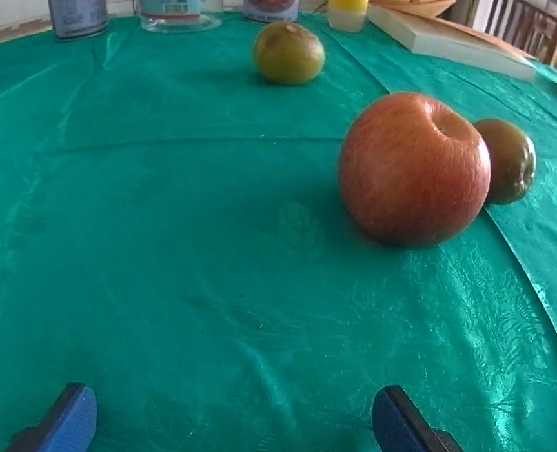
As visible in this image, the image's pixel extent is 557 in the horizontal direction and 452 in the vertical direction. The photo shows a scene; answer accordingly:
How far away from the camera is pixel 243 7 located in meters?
0.410

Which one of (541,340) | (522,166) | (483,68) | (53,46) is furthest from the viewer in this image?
(483,68)

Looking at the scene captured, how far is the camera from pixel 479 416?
0.118m

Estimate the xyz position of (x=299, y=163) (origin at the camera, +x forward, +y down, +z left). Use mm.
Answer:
(209, -33, -12)

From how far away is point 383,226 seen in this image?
158mm

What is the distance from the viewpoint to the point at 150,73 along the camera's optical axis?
0.283 metres

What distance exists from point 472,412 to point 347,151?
113mm

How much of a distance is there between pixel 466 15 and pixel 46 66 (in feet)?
8.148

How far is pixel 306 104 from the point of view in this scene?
0.263 metres

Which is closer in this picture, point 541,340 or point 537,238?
point 541,340

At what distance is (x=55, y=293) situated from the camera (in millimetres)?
134

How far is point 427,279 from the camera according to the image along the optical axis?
0.531 ft

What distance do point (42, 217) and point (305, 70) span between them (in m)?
0.197

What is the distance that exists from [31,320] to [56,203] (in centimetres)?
6.6

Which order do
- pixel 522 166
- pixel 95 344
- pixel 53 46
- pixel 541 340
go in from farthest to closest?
1. pixel 53 46
2. pixel 522 166
3. pixel 541 340
4. pixel 95 344

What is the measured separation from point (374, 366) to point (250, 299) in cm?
5.1

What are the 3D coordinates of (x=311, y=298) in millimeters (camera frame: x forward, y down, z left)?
(148, 27, -13)

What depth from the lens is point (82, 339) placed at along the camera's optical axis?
0.122m

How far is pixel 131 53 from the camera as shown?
1.035 ft

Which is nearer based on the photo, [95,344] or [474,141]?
[95,344]

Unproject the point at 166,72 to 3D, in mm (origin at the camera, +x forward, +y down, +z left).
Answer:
(285, -121, 83)

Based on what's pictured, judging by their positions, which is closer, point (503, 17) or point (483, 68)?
point (483, 68)

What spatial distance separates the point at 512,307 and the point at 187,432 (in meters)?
0.147
